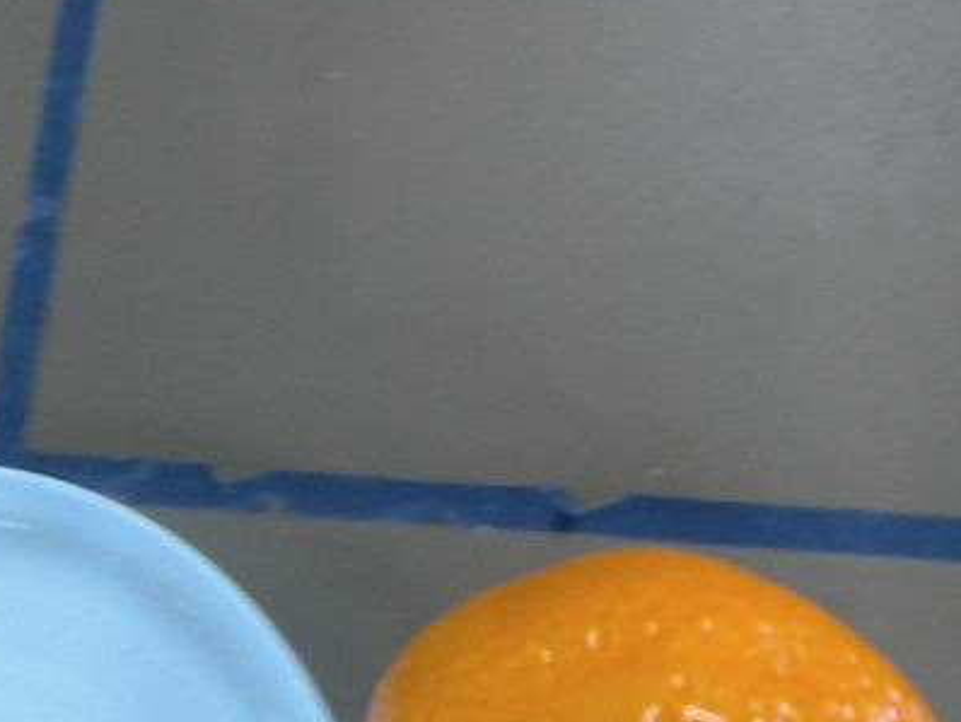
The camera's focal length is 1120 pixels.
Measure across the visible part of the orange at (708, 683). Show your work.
True size ≈ 7.8 cm
Endpoints: (382, 683), (911, 683)
Size in the image = 911 - 382 = 529 px
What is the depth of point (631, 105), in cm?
27.5
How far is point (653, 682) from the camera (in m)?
0.15
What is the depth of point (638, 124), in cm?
27.4
